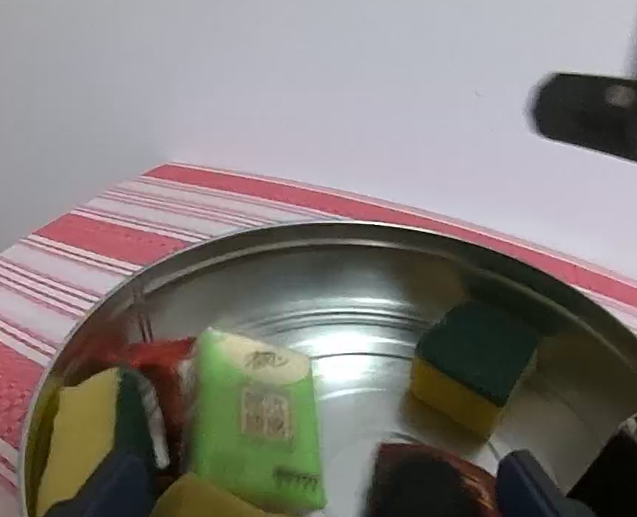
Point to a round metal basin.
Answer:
[611,327]

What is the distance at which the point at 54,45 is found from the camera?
63.9cm

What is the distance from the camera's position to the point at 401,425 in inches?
8.06

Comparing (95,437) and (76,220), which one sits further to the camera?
(76,220)

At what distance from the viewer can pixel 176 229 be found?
1.412ft

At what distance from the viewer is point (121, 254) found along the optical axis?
0.375 meters

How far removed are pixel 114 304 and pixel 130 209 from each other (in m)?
0.300

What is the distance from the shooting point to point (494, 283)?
0.249 m

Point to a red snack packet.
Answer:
(155, 353)

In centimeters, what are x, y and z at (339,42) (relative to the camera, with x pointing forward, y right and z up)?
(49.0, 2.4, 25.7)

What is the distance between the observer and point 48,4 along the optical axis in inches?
23.87

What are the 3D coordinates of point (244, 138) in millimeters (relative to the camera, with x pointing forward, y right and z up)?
(593, -99, 164)

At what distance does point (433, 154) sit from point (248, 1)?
0.995ft

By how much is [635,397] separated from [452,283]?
125mm

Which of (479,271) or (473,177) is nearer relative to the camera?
(479,271)

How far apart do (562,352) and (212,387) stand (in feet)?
0.605

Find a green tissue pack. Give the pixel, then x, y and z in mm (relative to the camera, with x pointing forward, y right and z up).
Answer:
[253, 415], at (163, -25, -59)

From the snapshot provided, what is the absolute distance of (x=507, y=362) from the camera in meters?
0.206

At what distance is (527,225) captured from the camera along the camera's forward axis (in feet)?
1.620

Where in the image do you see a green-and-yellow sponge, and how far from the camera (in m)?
[474,367], 0.201 m
